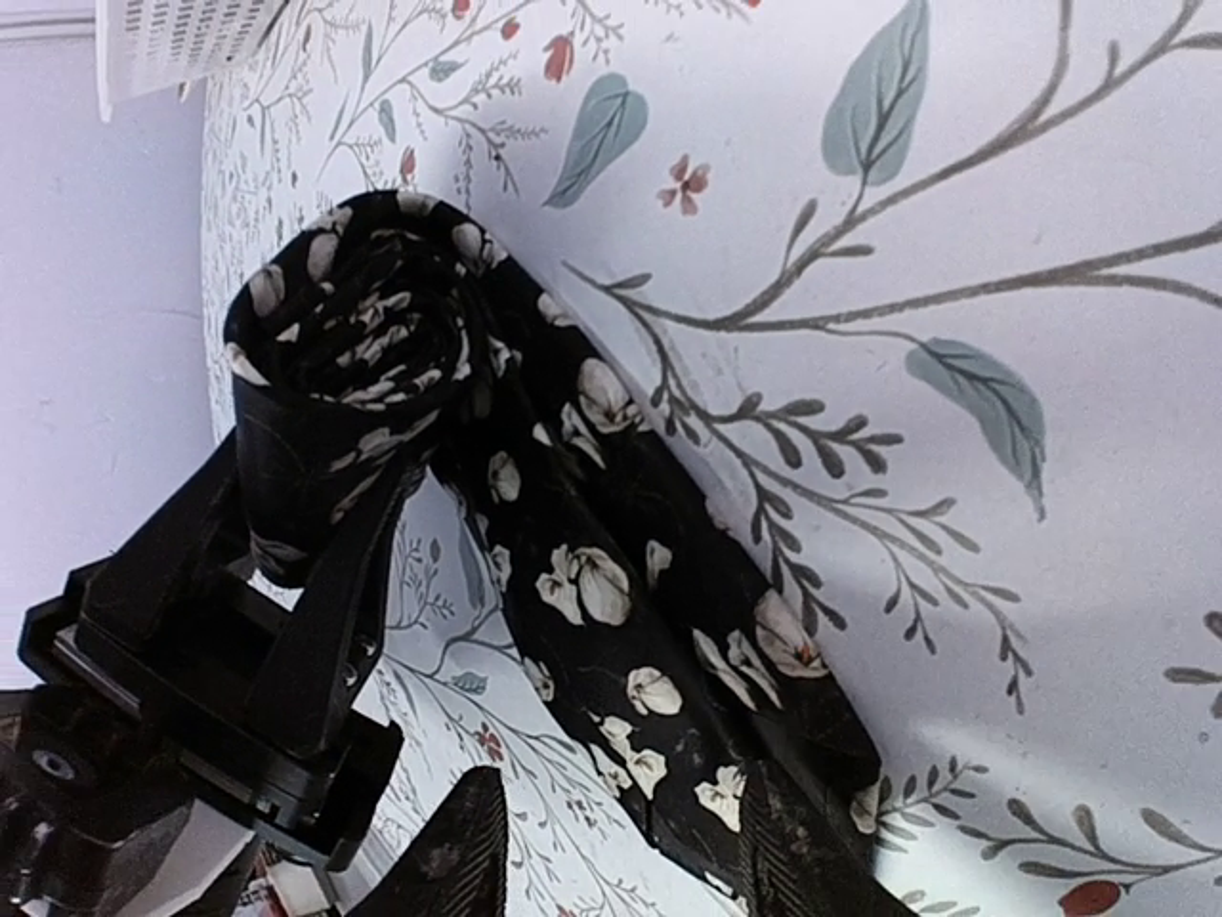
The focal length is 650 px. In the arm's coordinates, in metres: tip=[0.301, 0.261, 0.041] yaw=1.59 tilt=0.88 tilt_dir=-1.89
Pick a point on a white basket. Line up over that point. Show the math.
White basket: at (155, 42)
Spot straight below the gripper: (723, 728)
Gap right in the image ≈ -0.306 m
Gap up in the image ≈ 0.250 m
Image right, in the arm's axes = (cos(yaw), sin(yaw)) = (cos(1.59), sin(1.59)) = (-0.019, 1.000)
Image up, in the arm's axes = (-sin(yaw), cos(yaw)) = (-1.000, -0.019)
Move = gap right × image right + gap up × image up = -0.306 × (-0.019, 1.000) + 0.250 × (-1.000, -0.019) = (-0.244, -0.311) m
New position = tip + move = (0.301, 0.261) + (-0.244, -0.311) = (0.057, -0.050) m
Length of the move = √((-0.244)² + (-0.311)²) = 0.395 m
Lined up before moving (within 0.02 m)? 0.395 ≥ 0.02, so no
